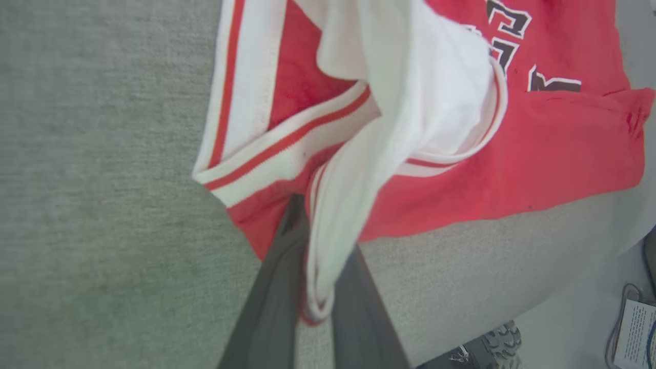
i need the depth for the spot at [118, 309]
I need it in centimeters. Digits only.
9.3

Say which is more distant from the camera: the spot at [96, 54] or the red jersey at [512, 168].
red jersey at [512, 168]

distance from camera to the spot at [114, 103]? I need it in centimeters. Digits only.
9.1

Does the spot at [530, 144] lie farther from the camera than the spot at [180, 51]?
Yes.

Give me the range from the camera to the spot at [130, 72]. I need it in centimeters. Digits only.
9.3

